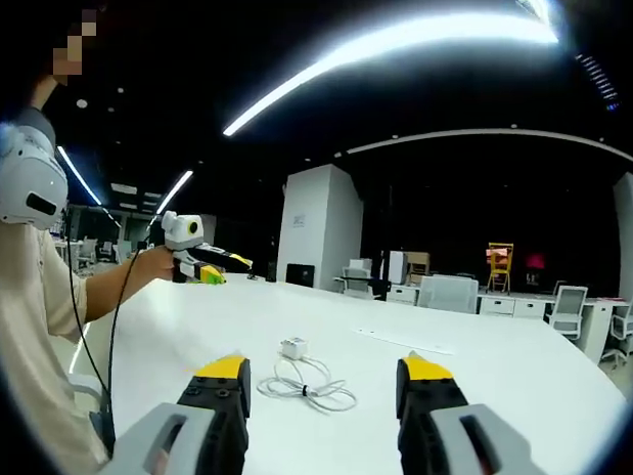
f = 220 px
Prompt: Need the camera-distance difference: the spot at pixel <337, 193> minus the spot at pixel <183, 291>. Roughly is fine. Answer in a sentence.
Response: The spot at pixel <337, 193> is 2587 millimeters farther back.

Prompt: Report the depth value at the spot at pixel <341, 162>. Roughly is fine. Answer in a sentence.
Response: The depth is 3319 millimeters.

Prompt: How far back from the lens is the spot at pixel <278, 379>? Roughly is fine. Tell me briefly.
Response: Maybe 274 millimeters.

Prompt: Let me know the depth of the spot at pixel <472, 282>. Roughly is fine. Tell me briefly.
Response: 1196 millimeters, roughly.

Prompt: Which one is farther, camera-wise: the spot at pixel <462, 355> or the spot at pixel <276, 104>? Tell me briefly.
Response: The spot at pixel <276, 104>, I'd say.

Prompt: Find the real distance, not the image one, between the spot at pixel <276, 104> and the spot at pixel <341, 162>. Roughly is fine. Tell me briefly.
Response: Roughly 1448 millimeters in a straight line.

